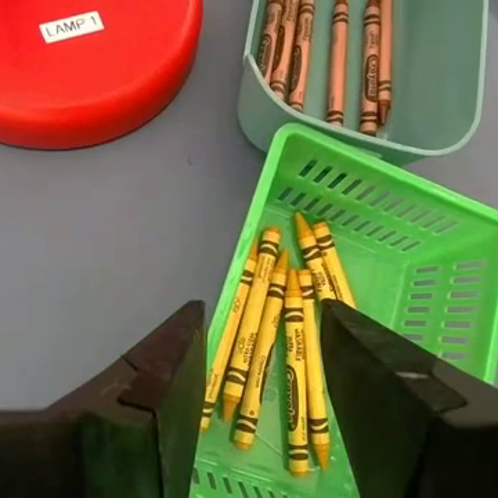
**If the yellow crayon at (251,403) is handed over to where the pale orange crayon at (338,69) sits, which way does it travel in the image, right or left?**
right

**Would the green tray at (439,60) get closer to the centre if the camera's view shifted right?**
yes

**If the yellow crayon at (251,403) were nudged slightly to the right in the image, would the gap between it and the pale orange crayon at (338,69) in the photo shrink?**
yes

